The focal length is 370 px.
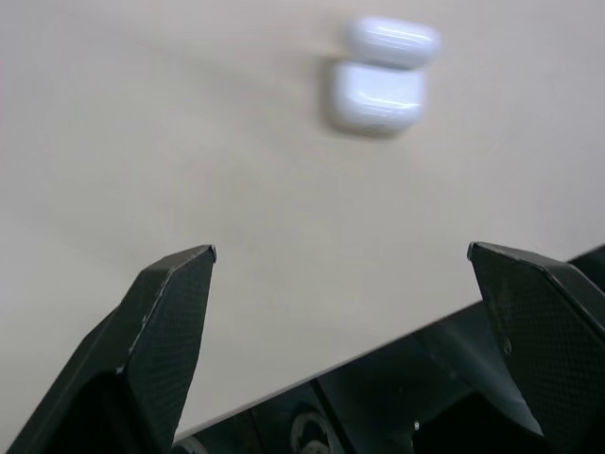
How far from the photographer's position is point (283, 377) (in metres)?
0.17

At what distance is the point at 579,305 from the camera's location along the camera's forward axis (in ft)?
0.21

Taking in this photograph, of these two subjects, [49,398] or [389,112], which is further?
[389,112]

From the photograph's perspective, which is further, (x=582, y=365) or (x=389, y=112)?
(x=389, y=112)

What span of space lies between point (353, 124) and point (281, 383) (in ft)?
0.40

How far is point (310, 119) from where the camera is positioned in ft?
0.58

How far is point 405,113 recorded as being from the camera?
0.559ft

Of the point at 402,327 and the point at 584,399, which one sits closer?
the point at 584,399

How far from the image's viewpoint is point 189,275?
8.2 cm

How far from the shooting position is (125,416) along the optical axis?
0.191ft

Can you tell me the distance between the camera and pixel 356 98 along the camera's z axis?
16.8cm

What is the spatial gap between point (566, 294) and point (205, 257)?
77mm

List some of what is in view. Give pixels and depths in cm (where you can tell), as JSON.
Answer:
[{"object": "pale wooden table", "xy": [170, 142]}, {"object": "white case", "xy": [377, 79], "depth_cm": 17.0}]

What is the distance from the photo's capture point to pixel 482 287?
0.309 ft

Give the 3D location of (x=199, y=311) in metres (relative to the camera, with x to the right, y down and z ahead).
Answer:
(-0.024, 0.020, 0.088)

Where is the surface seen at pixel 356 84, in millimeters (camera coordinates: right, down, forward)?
(25, -65, 169)
